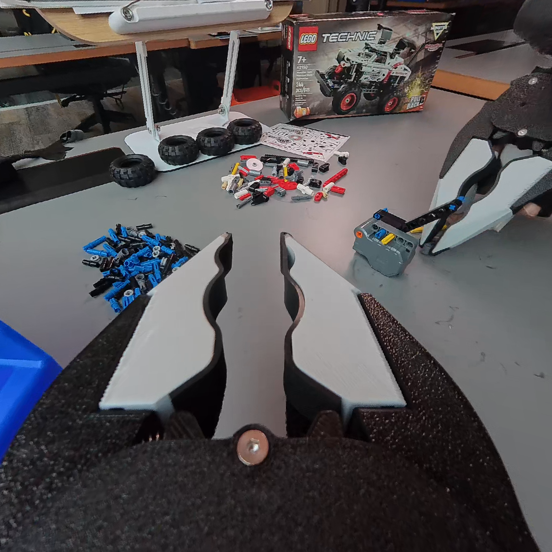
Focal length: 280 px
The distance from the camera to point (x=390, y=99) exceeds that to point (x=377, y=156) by 95 mm.
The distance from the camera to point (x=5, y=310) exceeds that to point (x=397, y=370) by 149 mm.
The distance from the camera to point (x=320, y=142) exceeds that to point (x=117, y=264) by 202 mm.
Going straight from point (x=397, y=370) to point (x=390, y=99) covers 592 mm.
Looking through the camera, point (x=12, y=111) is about 2567 mm away.
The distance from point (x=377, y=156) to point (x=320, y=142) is 93 mm.
